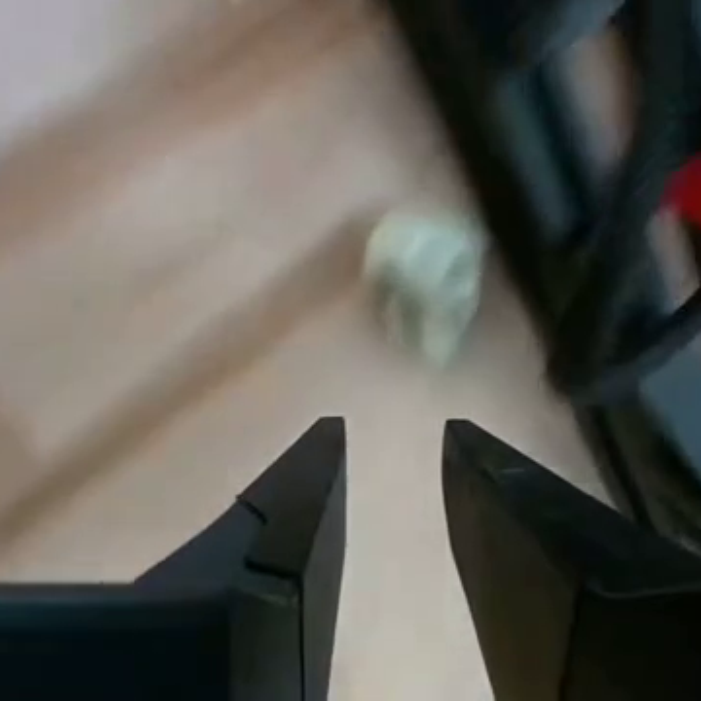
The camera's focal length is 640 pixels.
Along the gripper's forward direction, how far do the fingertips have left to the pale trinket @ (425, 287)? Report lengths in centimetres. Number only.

3.6

